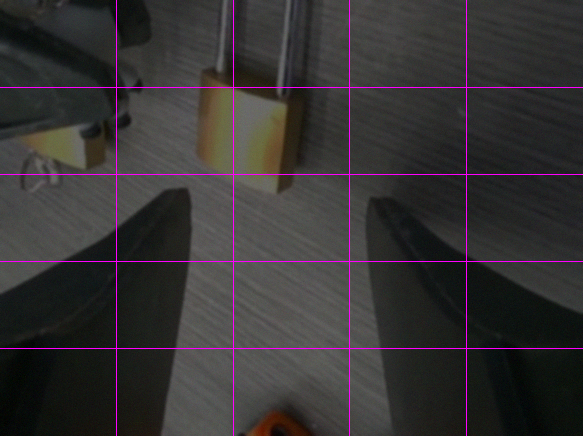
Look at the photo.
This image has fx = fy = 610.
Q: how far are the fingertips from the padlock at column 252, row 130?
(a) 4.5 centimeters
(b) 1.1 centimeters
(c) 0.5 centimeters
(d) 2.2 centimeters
(d) 2.2 centimeters
